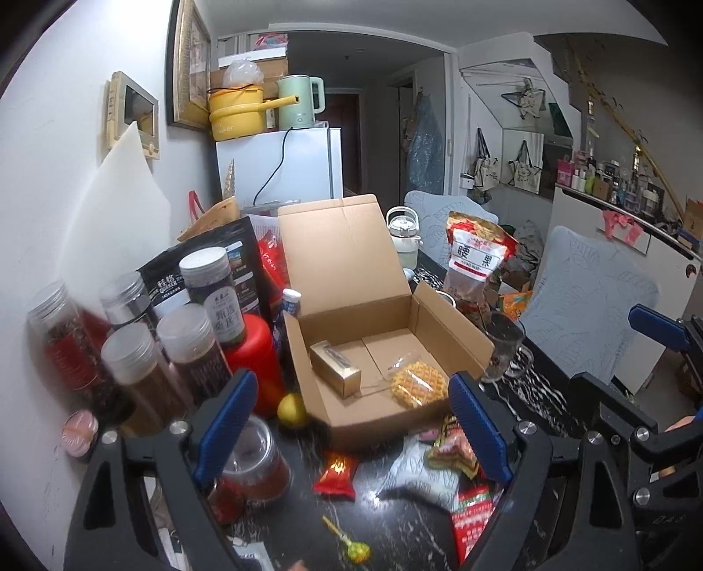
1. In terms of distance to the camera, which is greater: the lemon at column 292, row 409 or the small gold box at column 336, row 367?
The small gold box
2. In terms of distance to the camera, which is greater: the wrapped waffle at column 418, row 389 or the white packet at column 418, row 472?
The wrapped waffle
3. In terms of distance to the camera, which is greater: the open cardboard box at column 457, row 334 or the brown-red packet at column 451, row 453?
The open cardboard box
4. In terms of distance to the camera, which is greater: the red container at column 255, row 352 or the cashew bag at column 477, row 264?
The cashew bag
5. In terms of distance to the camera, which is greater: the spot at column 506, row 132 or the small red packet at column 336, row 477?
The spot at column 506, row 132
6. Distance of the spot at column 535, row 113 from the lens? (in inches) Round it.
Roughly 67 in
